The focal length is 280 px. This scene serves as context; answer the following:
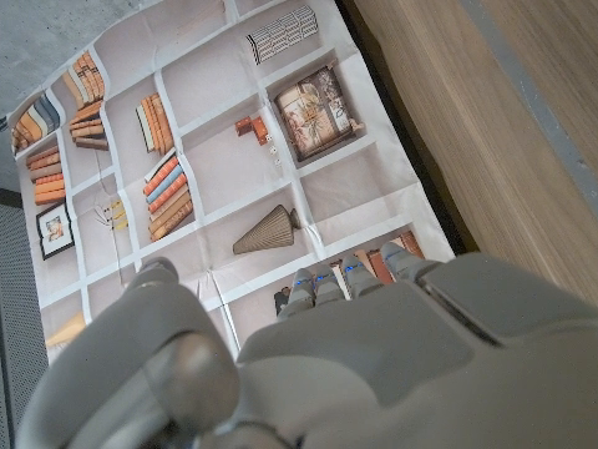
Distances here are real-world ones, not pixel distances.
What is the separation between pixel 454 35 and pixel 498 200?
186 mm

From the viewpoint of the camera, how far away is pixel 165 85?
24.07 inches

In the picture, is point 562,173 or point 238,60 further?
point 238,60

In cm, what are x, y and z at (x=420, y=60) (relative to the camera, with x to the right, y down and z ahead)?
(17.2, -21.4, 42.0)

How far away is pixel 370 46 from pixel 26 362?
5.320 ft

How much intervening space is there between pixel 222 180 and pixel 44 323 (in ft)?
1.620

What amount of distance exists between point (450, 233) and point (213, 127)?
481 mm

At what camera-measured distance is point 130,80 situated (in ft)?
2.095

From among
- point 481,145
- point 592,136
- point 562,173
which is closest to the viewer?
point 592,136

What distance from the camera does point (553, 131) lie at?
0.850 ft

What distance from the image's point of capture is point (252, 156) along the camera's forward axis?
54.8 cm

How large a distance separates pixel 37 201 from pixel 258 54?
611 mm

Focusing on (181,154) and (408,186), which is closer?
(408,186)

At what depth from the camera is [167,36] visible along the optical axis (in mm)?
643

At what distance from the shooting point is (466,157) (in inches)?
15.70

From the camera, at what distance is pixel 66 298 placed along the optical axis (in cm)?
56.0

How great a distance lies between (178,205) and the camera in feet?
1.838

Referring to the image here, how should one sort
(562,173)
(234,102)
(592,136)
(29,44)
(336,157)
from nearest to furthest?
(592,136), (562,173), (336,157), (234,102), (29,44)

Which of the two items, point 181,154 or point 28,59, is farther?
point 28,59

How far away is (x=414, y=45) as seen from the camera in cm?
42.1

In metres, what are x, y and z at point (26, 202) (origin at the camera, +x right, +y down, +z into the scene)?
(-0.668, -0.049, 0.631)

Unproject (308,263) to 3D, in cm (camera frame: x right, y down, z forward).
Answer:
(1.5, 6.4, 48.1)

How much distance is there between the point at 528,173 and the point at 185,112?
0.584 m
